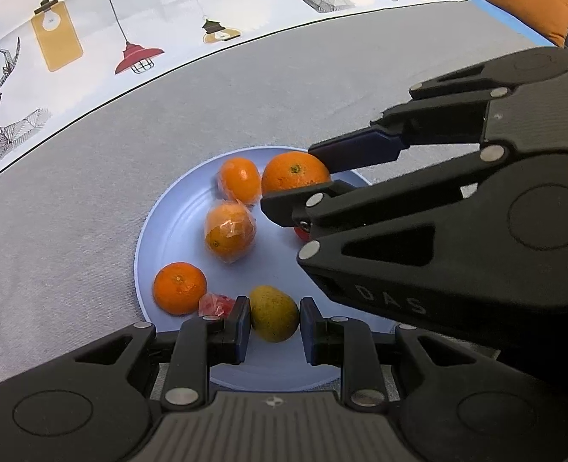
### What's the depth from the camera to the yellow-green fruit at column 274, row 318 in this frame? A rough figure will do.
14 cm.

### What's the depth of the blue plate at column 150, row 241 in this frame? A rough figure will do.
23 cm.

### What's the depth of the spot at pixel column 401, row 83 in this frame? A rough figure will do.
38 cm.

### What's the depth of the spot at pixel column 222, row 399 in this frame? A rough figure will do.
6 cm.

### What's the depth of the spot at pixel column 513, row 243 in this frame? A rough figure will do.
5 cm.

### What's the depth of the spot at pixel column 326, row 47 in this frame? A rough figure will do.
42 cm.

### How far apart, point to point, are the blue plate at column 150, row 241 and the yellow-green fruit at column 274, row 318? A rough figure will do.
13 cm.

